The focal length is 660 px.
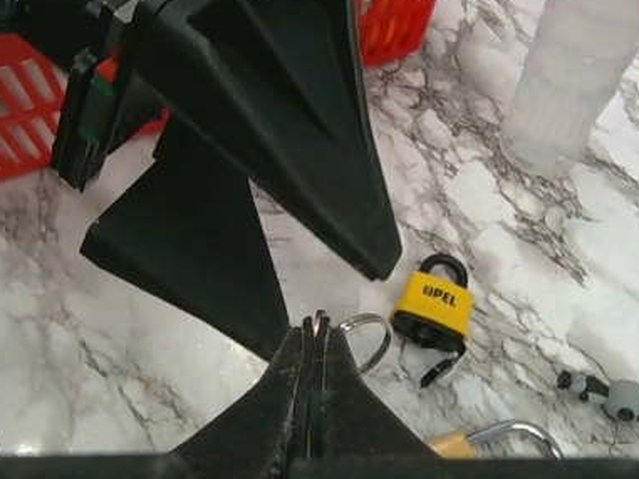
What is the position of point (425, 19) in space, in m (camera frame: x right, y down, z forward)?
(0.083, -0.173, 0.520)

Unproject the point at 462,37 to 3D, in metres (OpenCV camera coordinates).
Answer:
(0.125, -0.176, 0.575)

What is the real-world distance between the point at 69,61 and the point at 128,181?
293 millimetres

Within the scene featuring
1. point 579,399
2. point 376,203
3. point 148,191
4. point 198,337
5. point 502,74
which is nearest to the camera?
point 376,203

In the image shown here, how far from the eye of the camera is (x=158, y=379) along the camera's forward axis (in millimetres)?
408

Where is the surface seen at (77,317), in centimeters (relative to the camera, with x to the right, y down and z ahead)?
(-15.6, 5.1, 43.0)

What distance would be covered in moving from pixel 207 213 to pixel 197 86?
8.6cm

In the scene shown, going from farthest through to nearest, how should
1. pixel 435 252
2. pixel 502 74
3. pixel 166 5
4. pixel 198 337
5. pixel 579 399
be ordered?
pixel 502 74 → pixel 435 252 → pixel 198 337 → pixel 579 399 → pixel 166 5

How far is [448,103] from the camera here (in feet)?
1.751

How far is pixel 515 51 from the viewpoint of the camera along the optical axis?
568 millimetres

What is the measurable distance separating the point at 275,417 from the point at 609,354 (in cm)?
38.2

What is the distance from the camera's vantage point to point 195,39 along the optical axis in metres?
0.148

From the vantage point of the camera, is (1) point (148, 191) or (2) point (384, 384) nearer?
(1) point (148, 191)

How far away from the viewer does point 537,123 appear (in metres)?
0.454

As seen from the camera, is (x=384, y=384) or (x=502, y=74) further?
(x=502, y=74)

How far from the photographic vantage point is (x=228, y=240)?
233mm

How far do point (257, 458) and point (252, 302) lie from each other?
0.485ft

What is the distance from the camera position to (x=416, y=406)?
1.312 feet

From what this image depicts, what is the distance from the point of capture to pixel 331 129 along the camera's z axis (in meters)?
0.175

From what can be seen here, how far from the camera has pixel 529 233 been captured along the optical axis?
46.8cm

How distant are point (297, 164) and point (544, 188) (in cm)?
37.1

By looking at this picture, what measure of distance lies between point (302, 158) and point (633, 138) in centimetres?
43.7

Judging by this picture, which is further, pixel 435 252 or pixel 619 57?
pixel 435 252
